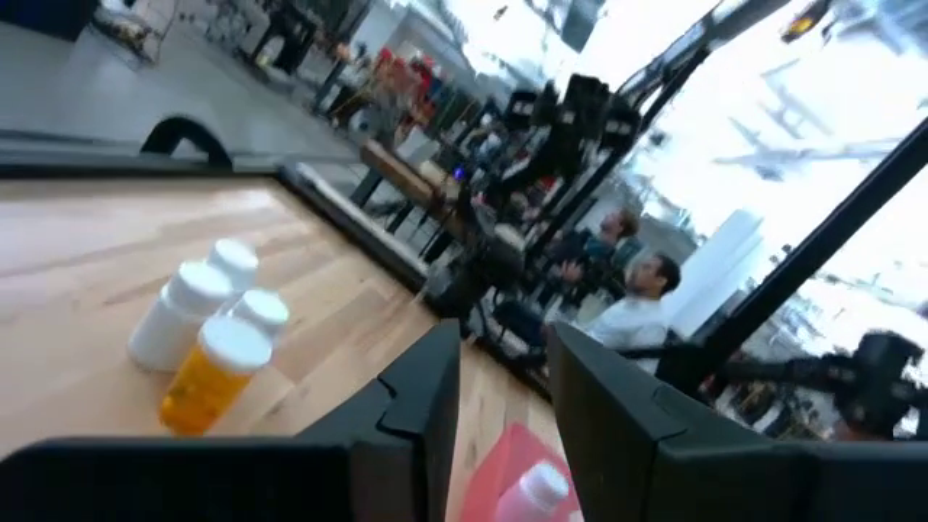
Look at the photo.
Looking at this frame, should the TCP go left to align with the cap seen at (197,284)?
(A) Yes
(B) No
A

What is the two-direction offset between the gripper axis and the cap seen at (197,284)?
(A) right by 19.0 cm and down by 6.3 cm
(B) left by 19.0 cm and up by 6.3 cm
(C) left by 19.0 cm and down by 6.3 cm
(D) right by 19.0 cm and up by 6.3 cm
C

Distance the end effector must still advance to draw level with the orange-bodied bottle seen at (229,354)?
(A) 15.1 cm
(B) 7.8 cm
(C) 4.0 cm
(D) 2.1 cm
A

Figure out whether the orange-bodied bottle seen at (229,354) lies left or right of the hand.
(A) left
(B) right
A

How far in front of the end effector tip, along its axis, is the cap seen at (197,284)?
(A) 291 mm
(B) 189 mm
B

